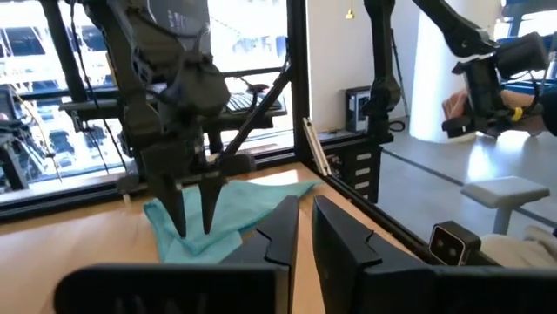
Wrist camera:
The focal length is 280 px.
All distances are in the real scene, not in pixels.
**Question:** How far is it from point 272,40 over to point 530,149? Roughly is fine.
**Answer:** about 2.9m

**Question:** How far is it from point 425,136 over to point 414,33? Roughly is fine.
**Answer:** about 1.2m

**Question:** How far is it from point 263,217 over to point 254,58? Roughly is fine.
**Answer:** about 2.8m

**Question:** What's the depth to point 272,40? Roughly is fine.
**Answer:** about 3.0m

